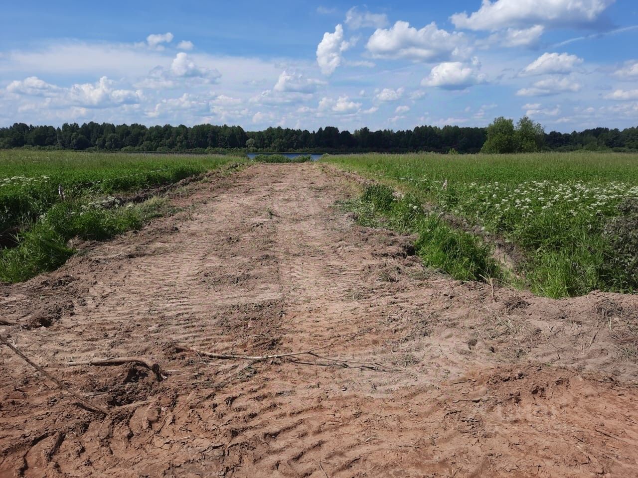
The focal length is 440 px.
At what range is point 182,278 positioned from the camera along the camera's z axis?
22.0 feet

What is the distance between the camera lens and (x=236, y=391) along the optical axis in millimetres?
3775

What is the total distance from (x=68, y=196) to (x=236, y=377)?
11044 mm

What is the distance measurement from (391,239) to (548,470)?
605 centimetres

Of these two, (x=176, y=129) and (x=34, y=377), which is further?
(x=176, y=129)

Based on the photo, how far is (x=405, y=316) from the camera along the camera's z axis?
5262 millimetres

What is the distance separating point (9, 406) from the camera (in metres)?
3.52

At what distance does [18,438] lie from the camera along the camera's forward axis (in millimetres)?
3143

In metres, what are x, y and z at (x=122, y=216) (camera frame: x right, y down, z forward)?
(-4.90, -0.56, 10.87)

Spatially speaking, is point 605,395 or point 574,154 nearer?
point 605,395

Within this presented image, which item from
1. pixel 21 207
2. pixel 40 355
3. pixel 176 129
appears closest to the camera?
pixel 40 355

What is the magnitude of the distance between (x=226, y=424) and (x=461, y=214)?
8.56 m

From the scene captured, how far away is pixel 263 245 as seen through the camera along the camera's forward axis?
338 inches

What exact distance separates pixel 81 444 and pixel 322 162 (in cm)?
4333

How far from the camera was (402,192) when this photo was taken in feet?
47.4

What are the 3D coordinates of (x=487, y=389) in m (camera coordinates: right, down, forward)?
(1.44, 1.29, 3.72)

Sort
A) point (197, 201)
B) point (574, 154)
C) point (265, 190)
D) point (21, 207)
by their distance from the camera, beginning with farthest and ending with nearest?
point (574, 154) > point (265, 190) > point (197, 201) > point (21, 207)

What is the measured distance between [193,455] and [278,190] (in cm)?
1651

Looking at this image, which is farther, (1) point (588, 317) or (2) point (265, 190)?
(2) point (265, 190)

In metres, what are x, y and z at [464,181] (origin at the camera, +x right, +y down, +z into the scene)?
(5.01, -1.98, 14.98)

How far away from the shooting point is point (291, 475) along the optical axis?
2838mm

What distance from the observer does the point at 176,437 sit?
3.21 m

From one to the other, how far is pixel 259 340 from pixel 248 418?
132cm
